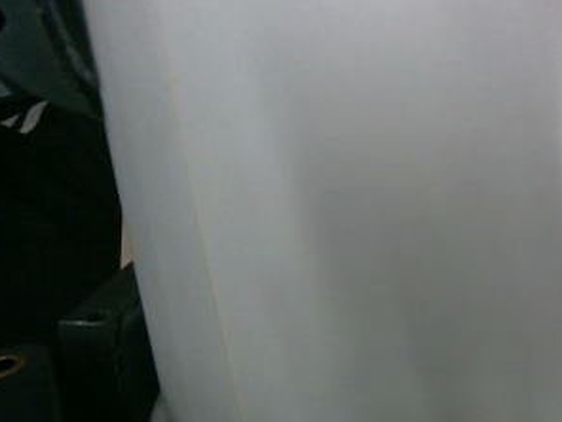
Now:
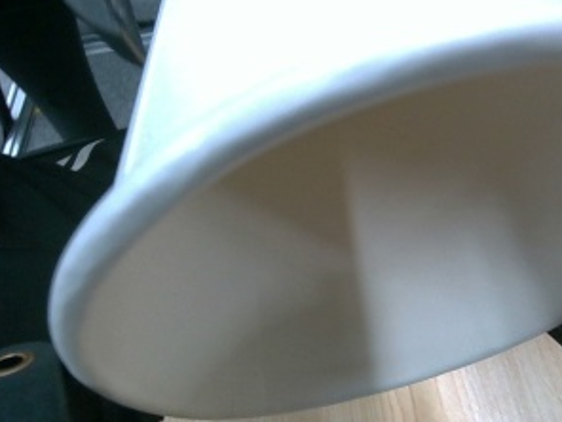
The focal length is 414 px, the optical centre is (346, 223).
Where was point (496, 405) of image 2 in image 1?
hidden
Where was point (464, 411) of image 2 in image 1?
hidden
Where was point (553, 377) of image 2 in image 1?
hidden
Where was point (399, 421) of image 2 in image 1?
out of view
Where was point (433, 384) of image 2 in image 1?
hidden
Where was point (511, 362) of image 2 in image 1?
hidden
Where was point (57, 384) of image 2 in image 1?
on the gripper
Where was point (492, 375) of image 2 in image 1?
hidden
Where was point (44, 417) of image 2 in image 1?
on the gripper
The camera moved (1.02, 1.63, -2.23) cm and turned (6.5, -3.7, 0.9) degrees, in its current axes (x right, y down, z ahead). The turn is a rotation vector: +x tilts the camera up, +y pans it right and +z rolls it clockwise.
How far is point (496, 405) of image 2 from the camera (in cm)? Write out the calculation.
Same point in image 1: hidden, so can't triangulate
Depth ≈ 18.2 cm
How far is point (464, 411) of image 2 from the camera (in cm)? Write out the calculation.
Same point in image 1: hidden, so can't triangulate
Depth ≈ 18.2 cm
